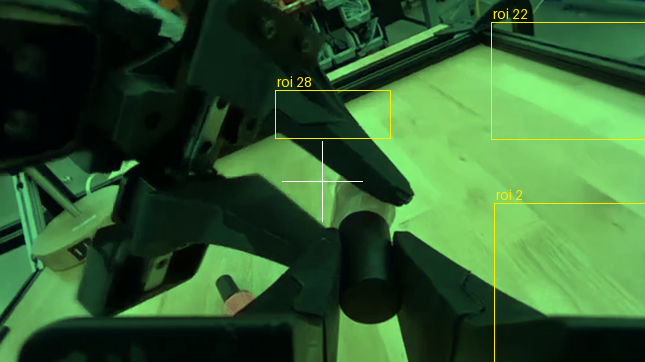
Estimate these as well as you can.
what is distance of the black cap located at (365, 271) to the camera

88 millimeters

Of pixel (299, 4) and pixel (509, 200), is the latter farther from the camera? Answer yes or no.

no

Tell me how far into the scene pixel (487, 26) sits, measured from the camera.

550 millimeters

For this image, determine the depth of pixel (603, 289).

204 millimeters

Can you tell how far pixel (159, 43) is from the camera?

121 millimeters

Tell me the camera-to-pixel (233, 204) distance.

129 millimeters

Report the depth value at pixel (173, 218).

125 millimeters

